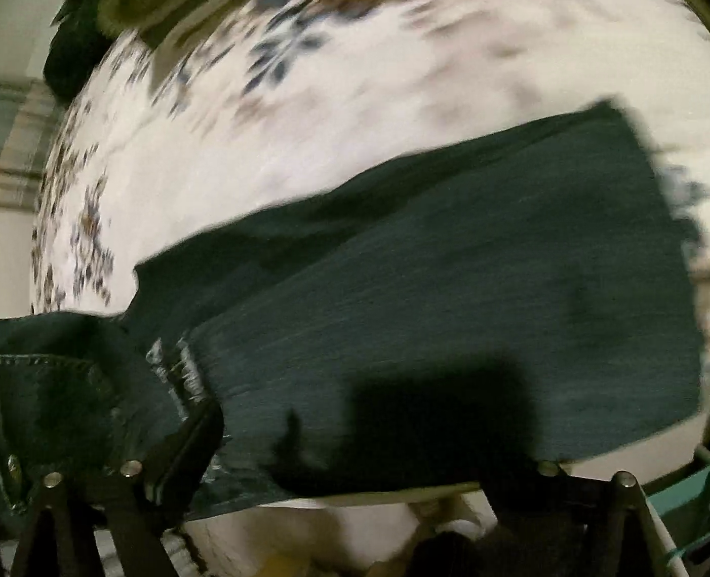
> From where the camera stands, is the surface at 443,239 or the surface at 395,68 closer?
Closer: the surface at 443,239
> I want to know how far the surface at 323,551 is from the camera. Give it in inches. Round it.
The depth is 23 in.
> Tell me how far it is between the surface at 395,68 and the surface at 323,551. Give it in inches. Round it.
I get 36 in.
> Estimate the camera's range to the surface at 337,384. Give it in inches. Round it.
It's 6 in away.
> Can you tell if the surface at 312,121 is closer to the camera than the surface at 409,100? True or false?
False
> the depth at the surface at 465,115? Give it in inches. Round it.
The camera is 5 in from the surface at 465,115.
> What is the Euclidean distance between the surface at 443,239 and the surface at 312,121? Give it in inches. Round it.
Around 4 in, point to point.
